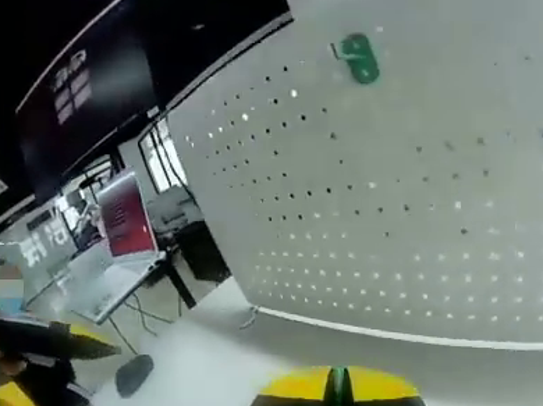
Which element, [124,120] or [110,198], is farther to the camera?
[110,198]

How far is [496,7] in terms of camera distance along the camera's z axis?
12.5cm

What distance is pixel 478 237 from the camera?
204 millimetres

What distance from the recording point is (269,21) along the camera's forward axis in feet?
11.383

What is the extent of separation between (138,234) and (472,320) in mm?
777

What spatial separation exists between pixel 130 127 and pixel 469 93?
667 millimetres

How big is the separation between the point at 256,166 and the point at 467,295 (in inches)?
10.77

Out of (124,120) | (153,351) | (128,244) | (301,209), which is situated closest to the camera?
(301,209)

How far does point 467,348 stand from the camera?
24.7 centimetres

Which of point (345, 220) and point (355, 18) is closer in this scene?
point (355, 18)

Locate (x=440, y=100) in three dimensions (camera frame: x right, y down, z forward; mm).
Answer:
(122, -81, 185)

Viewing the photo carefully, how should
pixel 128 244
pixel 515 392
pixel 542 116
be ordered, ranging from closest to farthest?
1. pixel 542 116
2. pixel 515 392
3. pixel 128 244

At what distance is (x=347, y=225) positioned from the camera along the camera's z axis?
0.298m

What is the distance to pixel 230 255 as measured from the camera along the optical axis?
0.492 m

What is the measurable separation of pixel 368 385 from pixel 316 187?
239 millimetres

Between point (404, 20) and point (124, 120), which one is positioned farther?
point (124, 120)

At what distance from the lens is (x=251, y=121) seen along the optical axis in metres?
0.327

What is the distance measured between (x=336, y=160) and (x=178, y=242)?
2.776 metres

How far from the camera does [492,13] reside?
0.129 meters

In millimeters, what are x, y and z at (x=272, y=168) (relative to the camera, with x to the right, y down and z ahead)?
(0, -39, 336)

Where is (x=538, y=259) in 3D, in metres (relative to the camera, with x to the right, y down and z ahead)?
(0.220, 0.044, 0.168)

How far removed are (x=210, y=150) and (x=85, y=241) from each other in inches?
189.40

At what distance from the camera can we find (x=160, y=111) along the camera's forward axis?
1.952 feet
